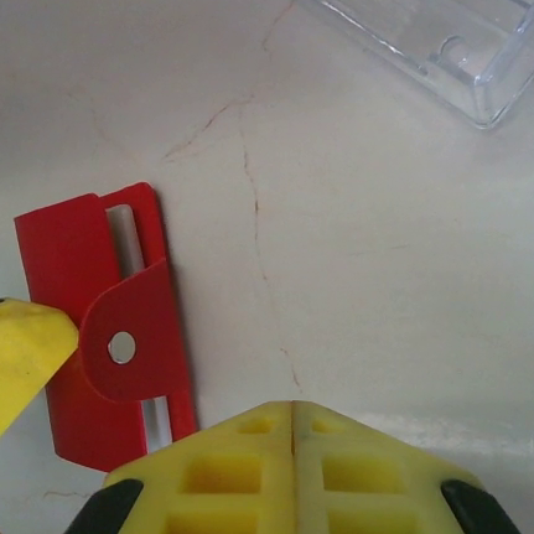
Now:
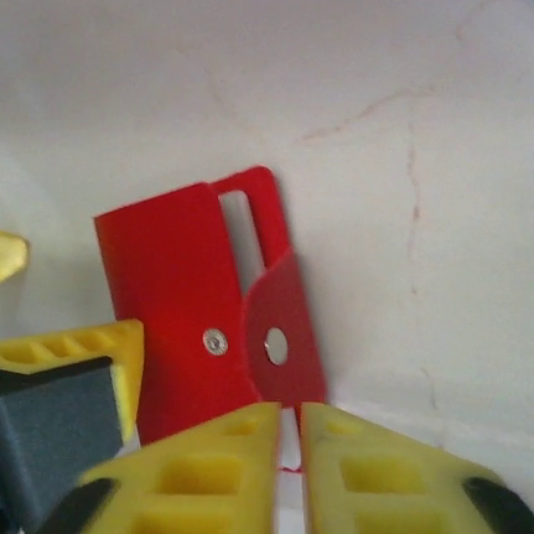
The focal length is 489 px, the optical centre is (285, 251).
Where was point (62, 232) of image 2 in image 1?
[3, 269]
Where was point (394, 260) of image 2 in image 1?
[246, 252]
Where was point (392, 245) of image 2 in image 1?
[243, 239]
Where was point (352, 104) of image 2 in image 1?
[197, 119]
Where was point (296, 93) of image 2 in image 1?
[156, 117]
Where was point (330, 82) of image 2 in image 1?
[179, 103]
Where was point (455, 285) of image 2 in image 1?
[294, 267]
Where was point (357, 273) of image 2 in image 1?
[221, 268]
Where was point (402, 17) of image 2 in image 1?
[222, 39]
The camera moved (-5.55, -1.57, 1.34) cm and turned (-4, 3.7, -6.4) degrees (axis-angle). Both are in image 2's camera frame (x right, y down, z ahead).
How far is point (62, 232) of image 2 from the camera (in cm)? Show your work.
Same point in image 1: (3, 269)
Lens distortion: small
With the camera's turn undone = (3, 269) rotated by (4, -3.7, 6.4) degrees = (-40, 200)
Parallax in x = -40 - 62 = -102 px
Pixels from centre = -40 - 285 = -325 px
Depth = (focal length * move right - pixels from centre * move ahead) / parallax = (489 * (-5.55) - (-325) * 1.34) / (-102) = (-2713.95 - (-435.5)) / (-102) = -2278.45 / (-102) = 22.3 cm
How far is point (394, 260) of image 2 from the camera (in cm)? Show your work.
Same point in image 1: (246, 252)
Lens distortion: small
With the camera's turn undone = (246, 252) rotated by (4, -3.7, 6.4) degrees = (216, 212)
Parallax in x = 216 - 394 = -178 px
Pixels from centre = 216 - 285 = -69 px
Depth = (focal length * move right - pixels from centre * move ahead) / parallax = (489 * (-5.55) - (-69) * 1.34) / (-178) = (-2713.95 - (-92.46)) / (-178) = -2621.49 / (-178) = 14.7 cm
